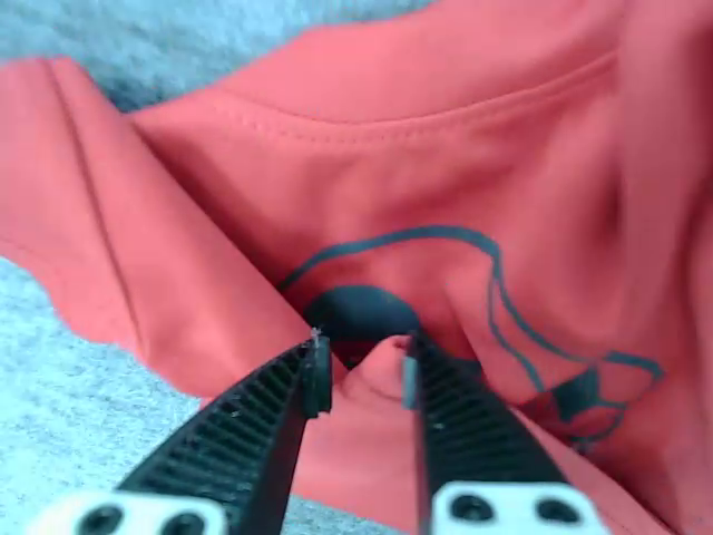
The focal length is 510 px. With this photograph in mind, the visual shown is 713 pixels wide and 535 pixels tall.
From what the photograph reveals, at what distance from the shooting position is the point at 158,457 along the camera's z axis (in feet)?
0.287

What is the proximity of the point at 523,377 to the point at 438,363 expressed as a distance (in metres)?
0.046

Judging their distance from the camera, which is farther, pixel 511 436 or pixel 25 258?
pixel 25 258

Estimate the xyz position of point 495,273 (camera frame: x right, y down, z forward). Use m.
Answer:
(0.040, 0.003, 0.134)

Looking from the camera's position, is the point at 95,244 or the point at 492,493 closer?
the point at 492,493

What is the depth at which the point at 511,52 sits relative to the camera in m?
0.107

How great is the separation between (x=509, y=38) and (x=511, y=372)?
0.295 ft

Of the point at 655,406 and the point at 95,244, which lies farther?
the point at 655,406

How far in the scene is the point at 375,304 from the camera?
14.7 centimetres

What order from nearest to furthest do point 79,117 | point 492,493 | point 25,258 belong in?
point 492,493 < point 79,117 < point 25,258

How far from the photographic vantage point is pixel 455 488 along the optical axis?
7.7cm

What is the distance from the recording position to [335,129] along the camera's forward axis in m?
0.118

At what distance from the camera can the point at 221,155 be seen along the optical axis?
0.412 feet

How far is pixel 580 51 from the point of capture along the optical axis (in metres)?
0.106

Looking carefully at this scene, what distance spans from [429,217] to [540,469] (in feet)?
0.218

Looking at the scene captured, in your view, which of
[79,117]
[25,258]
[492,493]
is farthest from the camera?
[25,258]

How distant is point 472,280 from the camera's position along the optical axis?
5.42 inches

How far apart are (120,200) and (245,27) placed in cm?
5.1

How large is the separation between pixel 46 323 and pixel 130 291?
56mm

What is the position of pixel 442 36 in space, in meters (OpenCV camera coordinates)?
(0.021, -0.048, 0.108)

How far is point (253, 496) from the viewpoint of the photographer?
0.260 feet

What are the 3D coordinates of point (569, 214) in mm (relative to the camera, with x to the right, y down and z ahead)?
(54, -11, 121)

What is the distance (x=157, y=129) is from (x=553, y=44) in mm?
91
